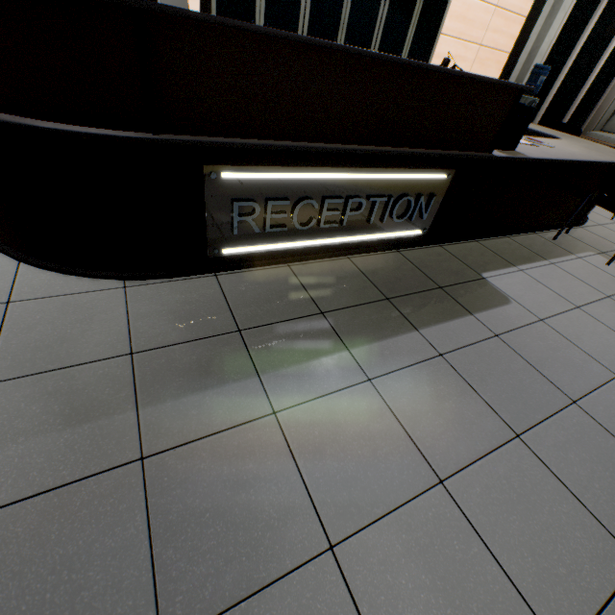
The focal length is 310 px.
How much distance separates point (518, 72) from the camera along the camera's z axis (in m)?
6.17

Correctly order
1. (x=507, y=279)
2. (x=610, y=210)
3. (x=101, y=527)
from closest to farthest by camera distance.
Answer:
(x=101, y=527)
(x=507, y=279)
(x=610, y=210)

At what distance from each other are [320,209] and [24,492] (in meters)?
1.84

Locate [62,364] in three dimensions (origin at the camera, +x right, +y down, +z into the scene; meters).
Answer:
(-1.04, 0.24, 1.30)

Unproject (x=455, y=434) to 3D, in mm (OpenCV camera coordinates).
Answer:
(657, 564, 1361)

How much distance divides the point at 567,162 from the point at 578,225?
1.51m

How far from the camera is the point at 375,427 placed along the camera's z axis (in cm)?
133

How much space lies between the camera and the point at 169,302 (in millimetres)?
1685

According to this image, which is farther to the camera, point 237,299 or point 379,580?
point 237,299

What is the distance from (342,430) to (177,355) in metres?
0.82

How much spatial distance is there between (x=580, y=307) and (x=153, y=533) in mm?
3024

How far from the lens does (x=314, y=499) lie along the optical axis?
1078 mm

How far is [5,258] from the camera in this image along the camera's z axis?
5.66ft

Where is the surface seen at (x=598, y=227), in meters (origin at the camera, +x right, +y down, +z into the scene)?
(3.76, -1.04, 3.98)

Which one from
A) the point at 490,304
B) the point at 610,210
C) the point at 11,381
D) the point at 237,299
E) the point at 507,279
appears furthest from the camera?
the point at 610,210

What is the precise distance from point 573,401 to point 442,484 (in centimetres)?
101

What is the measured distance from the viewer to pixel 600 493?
1.27 m

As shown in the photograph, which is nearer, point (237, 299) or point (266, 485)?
point (266, 485)

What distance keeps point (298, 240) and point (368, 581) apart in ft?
5.66

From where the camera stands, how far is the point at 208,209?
65.2 inches

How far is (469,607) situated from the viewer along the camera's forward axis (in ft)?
3.04

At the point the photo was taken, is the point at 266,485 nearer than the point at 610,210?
Yes

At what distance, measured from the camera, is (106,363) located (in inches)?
52.7
